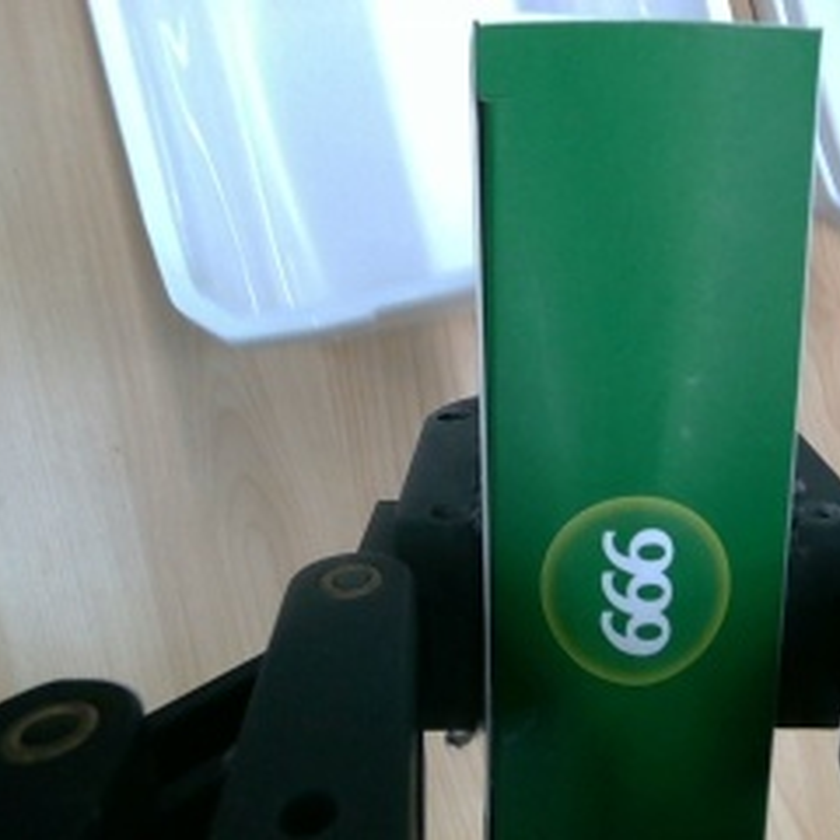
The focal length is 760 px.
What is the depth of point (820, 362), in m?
0.373
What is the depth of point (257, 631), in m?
0.333
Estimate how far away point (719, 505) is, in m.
0.071
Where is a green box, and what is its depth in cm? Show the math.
Location: (645, 117)
Edges: (484, 432), (792, 432)
Size in pixels = 792 - 484 = 308 px
Physical size: about 2.8 cm
Distance from the camera = focal length * physical size / size in pixels = 760 * 2.8 / 308 = 6.9 cm
